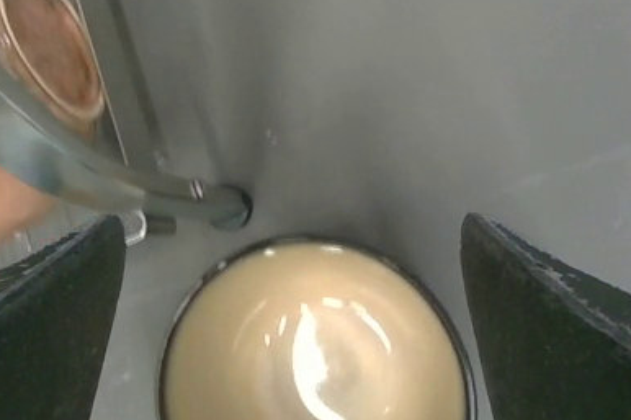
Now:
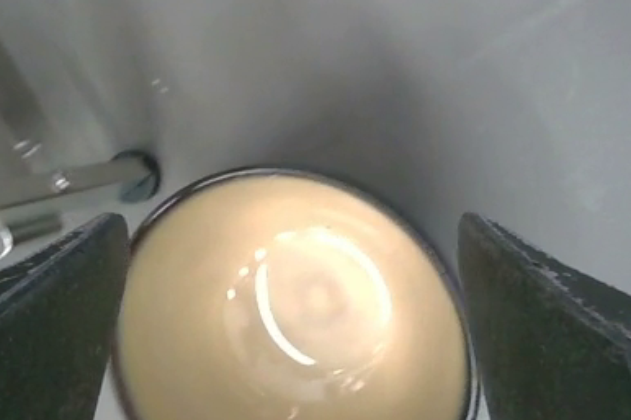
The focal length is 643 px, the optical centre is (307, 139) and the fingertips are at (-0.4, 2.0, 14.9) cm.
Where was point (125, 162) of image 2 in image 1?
[228, 193]
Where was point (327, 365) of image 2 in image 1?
out of view
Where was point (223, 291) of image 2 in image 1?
[262, 337]
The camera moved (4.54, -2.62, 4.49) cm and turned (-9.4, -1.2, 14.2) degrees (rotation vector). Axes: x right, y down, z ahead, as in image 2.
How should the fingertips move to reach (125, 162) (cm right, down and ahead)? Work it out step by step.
In image 1: (228, 193)
Lens distortion: small
With the camera's turn undone = (228, 193) rotated by (9.4, 1.2, -14.2) degrees = (244, 104)
Parallax in x = 244 - 125 = 119 px
Pixels from centre = 244 - 307 = -63 px
Depth = (focal length * move right - pixels from centre * move ahead) / parallax = (643 * 4.54 - (-63) * 4.49) / 119 = (2919.22 - (-282.87)) / 119 = 3202.09 / 119 = 26.9 cm
Right of the camera = (x - centre x) * depth / focal length = (125 - 307) * 26.9 / 643 = -7.6 cm
Down from the camera = (y - centre y) * depth / focal length = (162 - 139) * 26.9 / 643 = 1.0 cm
Offset = (right, down, depth) - fingertips = (-7.6, 1.0, 26.9) - (-0.4, 2.0, 14.9) = (-7.2, -1.0, 12.0) cm
Between the fingers? no
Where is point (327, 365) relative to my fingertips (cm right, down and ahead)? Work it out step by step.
In image 1: out of view, so can't triangulate
Depth by eye: about 25.0 cm
Right of the camera = (x - centre x) * depth / focal length = (327 - 307) * 25.0 / 643 = 0.8 cm
Down from the camera = (y - centre y) * depth / focal length = (365 - 139) * 25.0 / 643 = 8.8 cm
Offset = (right, down, depth) - fingertips = (0.8, 8.8, 25.0) - (-0.4, 2.0, 14.9) = (1.2, 6.8, 10.1) cm
Between the fingers? no
